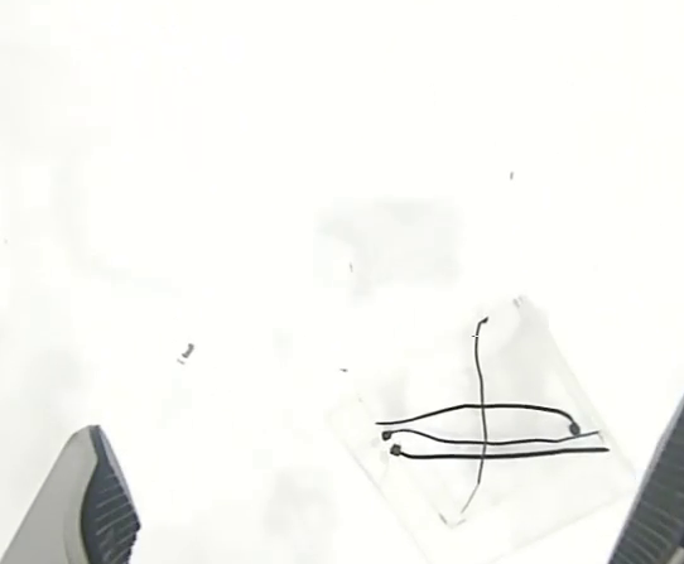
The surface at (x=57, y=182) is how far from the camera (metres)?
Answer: 0.28
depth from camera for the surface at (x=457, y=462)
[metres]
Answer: 0.25
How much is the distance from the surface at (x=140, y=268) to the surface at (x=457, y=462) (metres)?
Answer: 0.17
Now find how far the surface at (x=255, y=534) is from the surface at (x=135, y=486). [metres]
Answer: 0.07
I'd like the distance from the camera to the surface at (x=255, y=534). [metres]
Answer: 0.28
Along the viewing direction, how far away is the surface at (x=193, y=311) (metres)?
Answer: 0.27
